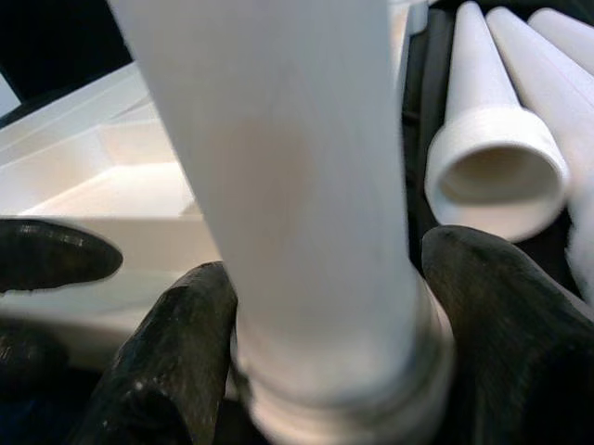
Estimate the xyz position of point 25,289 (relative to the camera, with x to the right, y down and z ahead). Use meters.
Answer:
(-0.091, 0.024, 0.125)

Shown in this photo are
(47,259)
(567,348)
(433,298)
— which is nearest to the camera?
(567,348)

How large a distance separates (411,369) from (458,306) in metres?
0.02

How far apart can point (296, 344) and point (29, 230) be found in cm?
10.2

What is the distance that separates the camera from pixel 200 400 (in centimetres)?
6.3

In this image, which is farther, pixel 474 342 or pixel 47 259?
pixel 47 259

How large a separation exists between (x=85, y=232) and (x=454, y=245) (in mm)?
118

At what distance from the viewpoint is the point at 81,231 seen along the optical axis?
5.06 inches

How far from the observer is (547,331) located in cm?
5.6

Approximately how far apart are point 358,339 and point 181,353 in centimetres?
3.0

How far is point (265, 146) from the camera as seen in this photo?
5.0cm

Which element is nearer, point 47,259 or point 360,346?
point 360,346

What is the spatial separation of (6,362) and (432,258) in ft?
0.41

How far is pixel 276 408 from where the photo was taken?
0.228 ft

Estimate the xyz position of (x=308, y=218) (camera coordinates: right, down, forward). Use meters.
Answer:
(0.001, 0.000, 0.053)

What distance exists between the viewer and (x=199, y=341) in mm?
66

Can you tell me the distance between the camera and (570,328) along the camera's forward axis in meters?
0.06

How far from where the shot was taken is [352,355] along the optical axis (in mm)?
63

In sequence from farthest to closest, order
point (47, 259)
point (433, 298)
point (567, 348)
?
point (47, 259) > point (433, 298) > point (567, 348)

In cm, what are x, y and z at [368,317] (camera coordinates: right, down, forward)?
(1.1, 1.6, 6.1)

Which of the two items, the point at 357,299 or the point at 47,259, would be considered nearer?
the point at 357,299

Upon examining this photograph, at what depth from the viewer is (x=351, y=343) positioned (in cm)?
6.3

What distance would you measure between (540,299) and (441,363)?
0.069 ft
